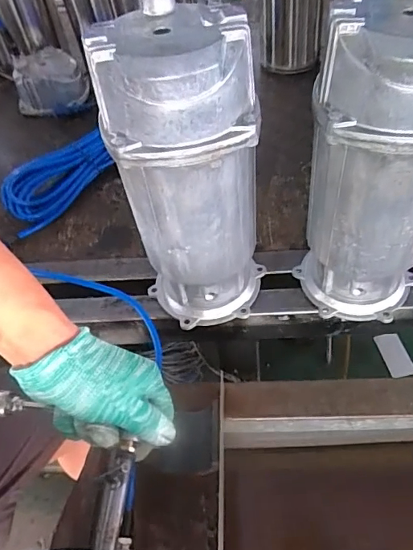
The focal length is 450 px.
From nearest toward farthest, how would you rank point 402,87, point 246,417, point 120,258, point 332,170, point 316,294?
point 402,87
point 332,170
point 246,417
point 316,294
point 120,258

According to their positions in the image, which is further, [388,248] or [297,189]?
[297,189]

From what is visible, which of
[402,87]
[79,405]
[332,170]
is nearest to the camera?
[402,87]

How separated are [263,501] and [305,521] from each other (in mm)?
57

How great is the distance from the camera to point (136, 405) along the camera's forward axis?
363mm

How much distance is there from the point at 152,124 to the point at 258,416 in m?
0.293

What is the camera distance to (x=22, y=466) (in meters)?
0.548

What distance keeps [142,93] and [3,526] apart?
1.945ft

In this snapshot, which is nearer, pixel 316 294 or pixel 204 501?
pixel 204 501

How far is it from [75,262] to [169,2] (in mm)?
353

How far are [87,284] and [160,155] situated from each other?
0.812 feet

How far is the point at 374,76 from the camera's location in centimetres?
30.7

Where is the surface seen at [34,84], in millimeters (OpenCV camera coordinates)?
(-312, -346, 839)

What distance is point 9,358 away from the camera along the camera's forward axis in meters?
0.358

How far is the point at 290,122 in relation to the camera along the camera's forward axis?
75.9 centimetres

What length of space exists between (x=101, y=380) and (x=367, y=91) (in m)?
0.290

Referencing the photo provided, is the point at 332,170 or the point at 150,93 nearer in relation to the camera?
the point at 150,93

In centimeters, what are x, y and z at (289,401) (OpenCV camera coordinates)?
(8.5, 12.9, 44.8)

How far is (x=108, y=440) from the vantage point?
36.3cm

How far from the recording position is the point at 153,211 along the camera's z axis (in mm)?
403

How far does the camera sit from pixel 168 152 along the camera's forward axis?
13.36 inches

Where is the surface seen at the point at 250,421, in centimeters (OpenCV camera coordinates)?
(4.5, 14.9, 44.9)

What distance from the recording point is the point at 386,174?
35.0 centimetres
